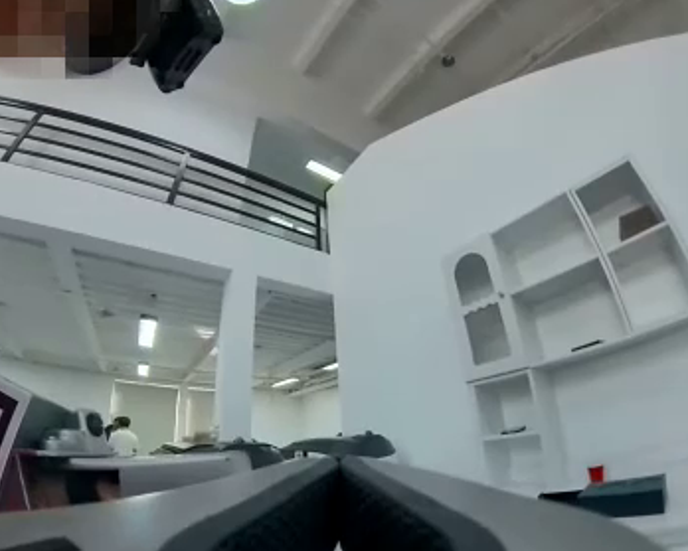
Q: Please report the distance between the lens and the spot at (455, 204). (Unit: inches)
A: 70.2
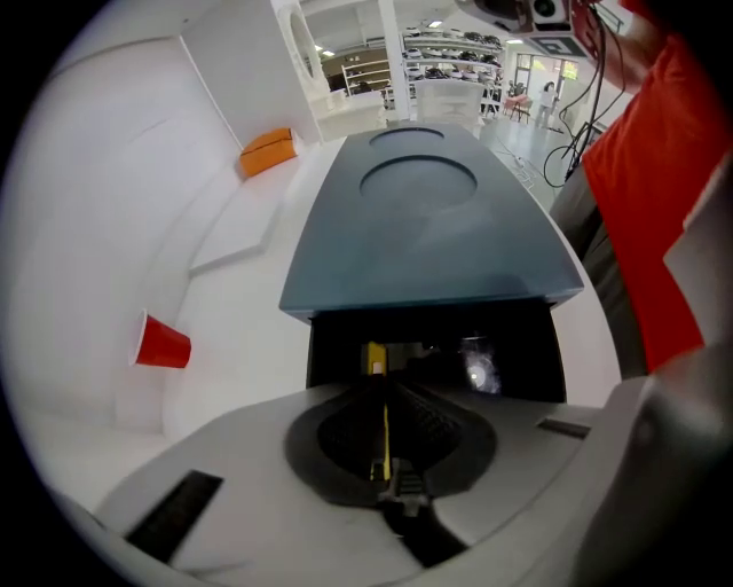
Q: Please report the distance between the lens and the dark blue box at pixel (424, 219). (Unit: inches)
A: 4.1
